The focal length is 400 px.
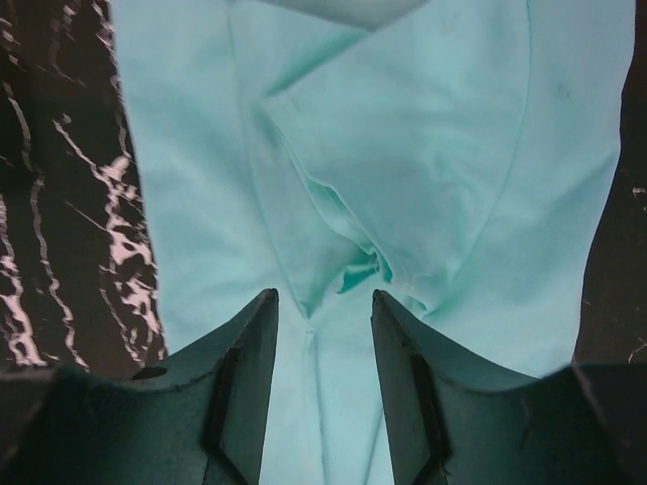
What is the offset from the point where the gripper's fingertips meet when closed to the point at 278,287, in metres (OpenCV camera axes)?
(-0.028, 0.005, 0.092)

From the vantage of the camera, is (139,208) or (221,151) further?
(139,208)

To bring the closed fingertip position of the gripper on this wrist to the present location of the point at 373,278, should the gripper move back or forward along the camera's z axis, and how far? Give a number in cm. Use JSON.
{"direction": "forward", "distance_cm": 7.2}

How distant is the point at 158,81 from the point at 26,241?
14.8 centimetres

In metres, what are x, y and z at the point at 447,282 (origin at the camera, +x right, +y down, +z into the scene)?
(0.067, 0.020, 0.220)

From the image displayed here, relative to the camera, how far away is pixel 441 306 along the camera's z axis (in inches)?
8.79

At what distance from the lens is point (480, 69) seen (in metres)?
0.196

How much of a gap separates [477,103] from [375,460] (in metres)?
0.227

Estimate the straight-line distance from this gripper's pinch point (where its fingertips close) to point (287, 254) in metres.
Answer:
0.090

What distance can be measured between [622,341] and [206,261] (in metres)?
0.252

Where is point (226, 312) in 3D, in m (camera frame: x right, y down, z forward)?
(-0.064, 0.042, 0.251)

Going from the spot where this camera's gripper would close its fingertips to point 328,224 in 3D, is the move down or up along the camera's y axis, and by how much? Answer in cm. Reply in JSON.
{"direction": "up", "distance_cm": 3.1}

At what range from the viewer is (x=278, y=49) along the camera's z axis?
0.657 feet

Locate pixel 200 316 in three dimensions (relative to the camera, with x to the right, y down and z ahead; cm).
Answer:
(-8.1, 4.5, 25.2)

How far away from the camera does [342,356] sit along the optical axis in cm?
25.0

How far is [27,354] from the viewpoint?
0.286 m

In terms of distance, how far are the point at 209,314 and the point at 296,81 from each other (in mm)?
150

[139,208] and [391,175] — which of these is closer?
[391,175]

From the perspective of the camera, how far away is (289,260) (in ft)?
0.773

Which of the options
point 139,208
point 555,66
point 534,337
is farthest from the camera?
point 139,208

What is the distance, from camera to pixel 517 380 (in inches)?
2.80

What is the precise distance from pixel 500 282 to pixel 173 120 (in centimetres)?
20.5

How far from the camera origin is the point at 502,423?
4.7cm

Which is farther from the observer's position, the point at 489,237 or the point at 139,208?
the point at 139,208

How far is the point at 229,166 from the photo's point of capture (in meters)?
0.229

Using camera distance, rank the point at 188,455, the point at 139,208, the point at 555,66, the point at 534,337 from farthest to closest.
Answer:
the point at 139,208
the point at 534,337
the point at 555,66
the point at 188,455

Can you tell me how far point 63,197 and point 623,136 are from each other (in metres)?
0.334
